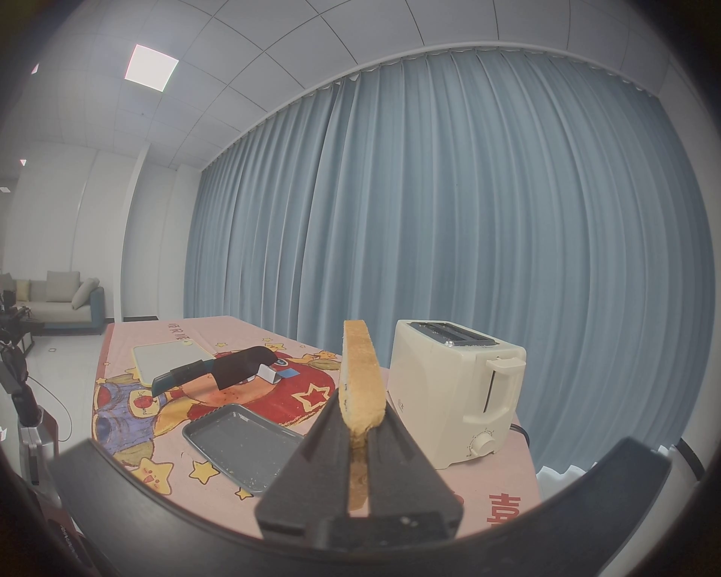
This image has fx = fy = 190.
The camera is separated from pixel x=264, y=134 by 171.2 cm.
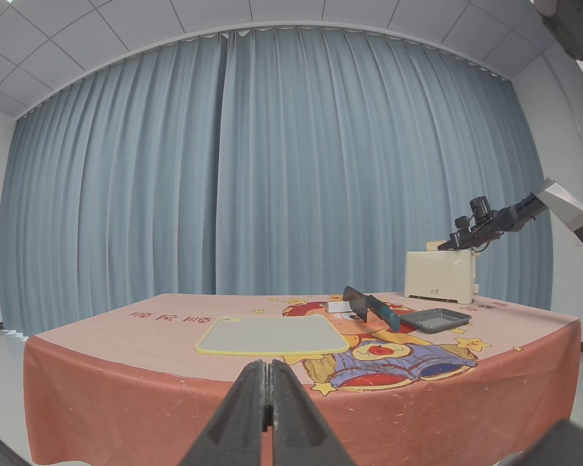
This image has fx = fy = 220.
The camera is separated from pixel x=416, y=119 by 142.6 cm.
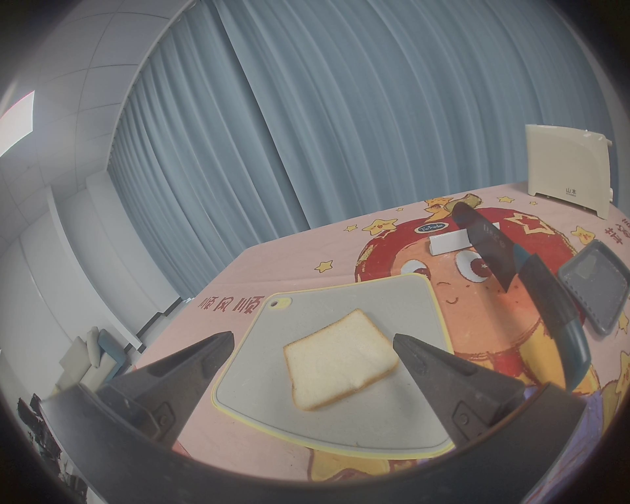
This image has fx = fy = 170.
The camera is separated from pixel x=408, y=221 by 34.1 cm.
